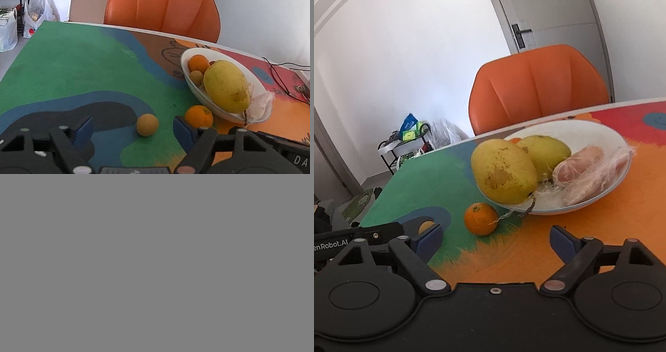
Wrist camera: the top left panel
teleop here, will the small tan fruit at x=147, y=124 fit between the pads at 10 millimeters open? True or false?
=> False.
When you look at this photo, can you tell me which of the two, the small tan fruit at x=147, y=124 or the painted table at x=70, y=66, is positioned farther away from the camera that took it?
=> The painted table.
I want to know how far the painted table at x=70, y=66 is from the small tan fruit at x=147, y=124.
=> ~161 millimeters.
